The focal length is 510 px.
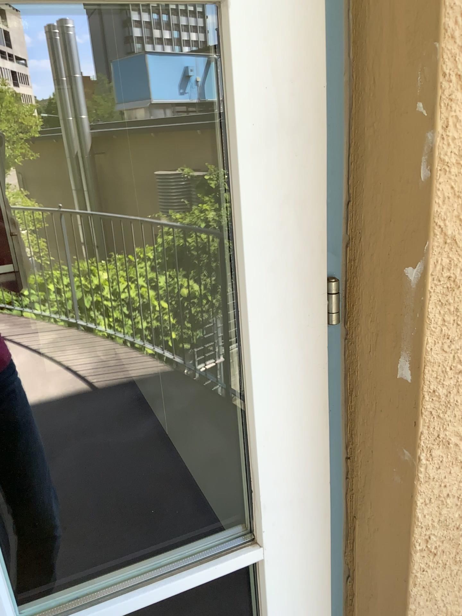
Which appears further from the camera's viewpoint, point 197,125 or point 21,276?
point 197,125

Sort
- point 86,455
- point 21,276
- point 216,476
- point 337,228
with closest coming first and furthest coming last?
1. point 337,228
2. point 21,276
3. point 216,476
4. point 86,455

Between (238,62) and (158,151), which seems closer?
(238,62)

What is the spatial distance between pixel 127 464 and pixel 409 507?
2034 millimetres

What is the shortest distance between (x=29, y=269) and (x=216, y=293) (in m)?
0.57

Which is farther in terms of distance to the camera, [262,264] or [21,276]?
[21,276]

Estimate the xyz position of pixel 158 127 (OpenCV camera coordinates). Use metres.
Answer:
(-0.25, -0.61, 1.80)

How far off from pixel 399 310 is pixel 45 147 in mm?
2970

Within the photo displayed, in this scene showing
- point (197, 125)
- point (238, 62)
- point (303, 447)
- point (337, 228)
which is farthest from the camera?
point (197, 125)

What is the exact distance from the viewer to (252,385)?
72 centimetres

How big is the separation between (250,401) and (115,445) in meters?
2.15

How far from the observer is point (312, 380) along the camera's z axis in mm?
757

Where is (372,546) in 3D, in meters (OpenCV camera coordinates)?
(0.23, 0.39, 0.82)

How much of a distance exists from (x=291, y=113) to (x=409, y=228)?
20 centimetres

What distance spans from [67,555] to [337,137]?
1948mm

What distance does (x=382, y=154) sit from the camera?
629 mm

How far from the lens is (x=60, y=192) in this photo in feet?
10.6

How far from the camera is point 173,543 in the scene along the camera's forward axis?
2.93 ft

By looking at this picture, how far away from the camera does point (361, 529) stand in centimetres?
84

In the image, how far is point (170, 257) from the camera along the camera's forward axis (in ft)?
6.10

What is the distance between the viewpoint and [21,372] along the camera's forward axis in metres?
1.72

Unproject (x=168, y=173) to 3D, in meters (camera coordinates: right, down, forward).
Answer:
(-0.22, -0.46, 1.84)

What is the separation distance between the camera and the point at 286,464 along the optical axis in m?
0.78
